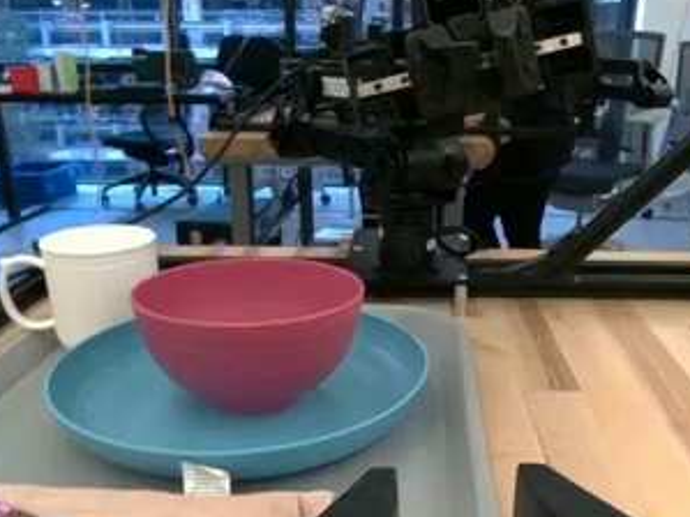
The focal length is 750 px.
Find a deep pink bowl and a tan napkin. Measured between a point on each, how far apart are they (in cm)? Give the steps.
Deep pink bowl: pixel (248, 326), depth ≈ 41.8 cm
Tan napkin: pixel (266, 508), depth ≈ 38.7 cm
Gap in the image plane ≈ 9.7 cm
Depth gap = 41.8 - 38.7 = 3.1 cm
Distance = √(gap in the image plane² + depth gap²) = √(9.7² + 3.1²) = 10.2 cm
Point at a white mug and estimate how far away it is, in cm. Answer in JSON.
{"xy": [91, 278], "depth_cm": 54.0}
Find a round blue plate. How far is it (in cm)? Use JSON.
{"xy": [342, 398], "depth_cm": 51.6}
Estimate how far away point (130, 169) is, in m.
3.82
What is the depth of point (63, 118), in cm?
386.2
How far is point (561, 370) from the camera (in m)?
0.58
